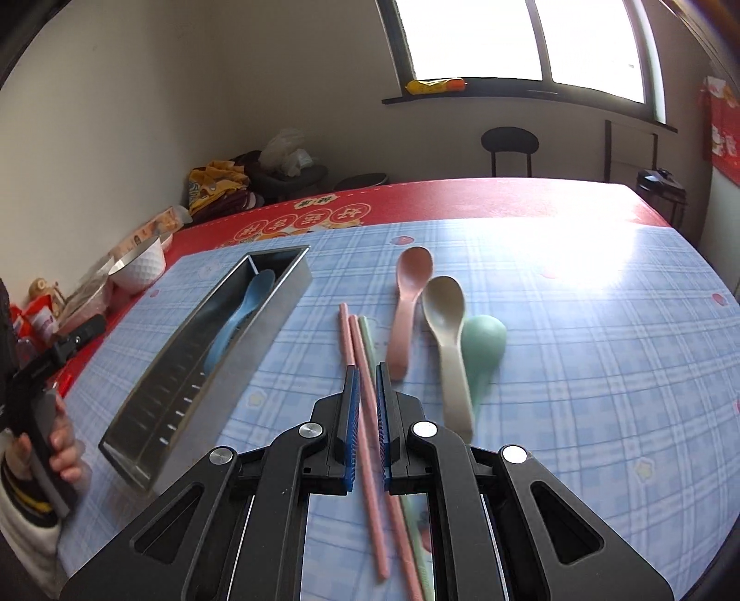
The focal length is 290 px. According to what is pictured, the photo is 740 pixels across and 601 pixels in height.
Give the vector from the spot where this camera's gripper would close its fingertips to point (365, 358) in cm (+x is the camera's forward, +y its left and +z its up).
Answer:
(8.2, 0.1, -0.2)

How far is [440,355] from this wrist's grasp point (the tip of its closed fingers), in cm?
6.8

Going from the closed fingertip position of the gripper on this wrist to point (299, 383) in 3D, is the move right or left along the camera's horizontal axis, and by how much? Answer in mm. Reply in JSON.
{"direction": "left", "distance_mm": 52}

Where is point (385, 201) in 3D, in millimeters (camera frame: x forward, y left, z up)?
(484, -36, 188)

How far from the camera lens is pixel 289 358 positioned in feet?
0.774

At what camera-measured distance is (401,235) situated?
1.198ft

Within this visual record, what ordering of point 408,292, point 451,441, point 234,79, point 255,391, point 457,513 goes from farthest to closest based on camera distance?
point 234,79
point 408,292
point 255,391
point 451,441
point 457,513

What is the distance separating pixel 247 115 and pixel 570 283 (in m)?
1.498

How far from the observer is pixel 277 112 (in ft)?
3.544

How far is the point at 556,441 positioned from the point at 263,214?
656mm

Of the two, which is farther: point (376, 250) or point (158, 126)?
point (158, 126)

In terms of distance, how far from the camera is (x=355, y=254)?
1.149 ft

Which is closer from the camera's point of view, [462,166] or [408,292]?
[408,292]

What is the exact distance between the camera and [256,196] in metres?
0.969

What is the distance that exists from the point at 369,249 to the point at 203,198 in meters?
0.821

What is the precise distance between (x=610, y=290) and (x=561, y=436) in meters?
0.171

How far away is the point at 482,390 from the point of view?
0.167 m

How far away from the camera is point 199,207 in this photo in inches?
32.06

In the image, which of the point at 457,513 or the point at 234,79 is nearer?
the point at 457,513

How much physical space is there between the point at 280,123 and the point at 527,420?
144.1cm

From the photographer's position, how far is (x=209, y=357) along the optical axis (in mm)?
234

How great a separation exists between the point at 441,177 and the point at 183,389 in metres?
1.239

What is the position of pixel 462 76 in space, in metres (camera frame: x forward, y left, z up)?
(0.927, -0.444, 1.045)

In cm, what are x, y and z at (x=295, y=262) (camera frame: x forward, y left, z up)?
(28.1, 7.0, 4.4)

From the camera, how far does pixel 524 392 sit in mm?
162

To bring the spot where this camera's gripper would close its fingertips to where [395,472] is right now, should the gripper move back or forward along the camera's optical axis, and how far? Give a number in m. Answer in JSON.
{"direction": "back", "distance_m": 0.064}

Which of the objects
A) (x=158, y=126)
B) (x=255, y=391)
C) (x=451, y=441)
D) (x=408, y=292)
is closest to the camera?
(x=451, y=441)
